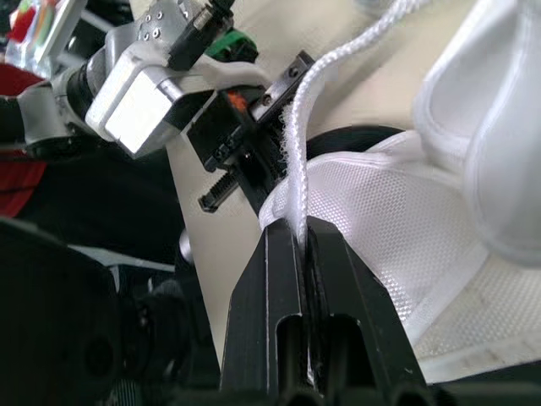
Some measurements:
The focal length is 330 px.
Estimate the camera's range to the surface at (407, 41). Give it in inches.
8.4 in

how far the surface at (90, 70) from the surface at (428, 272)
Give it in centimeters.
26.9 cm

